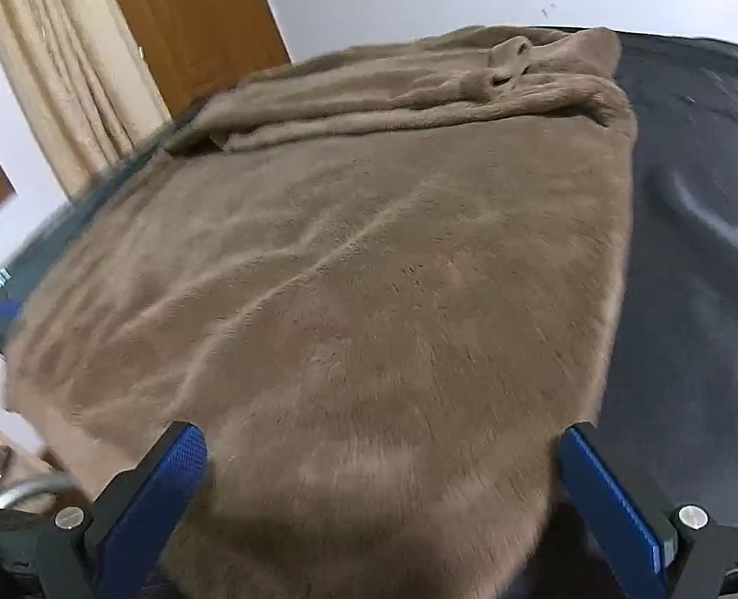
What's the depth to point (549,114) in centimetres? 27.0 cm.
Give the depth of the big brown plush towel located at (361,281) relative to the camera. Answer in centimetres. 18.7 cm.
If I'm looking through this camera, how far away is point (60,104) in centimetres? 86.2 cm.
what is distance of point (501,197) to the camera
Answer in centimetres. 20.8 cm.
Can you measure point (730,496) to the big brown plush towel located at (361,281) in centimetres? 16.5 cm.
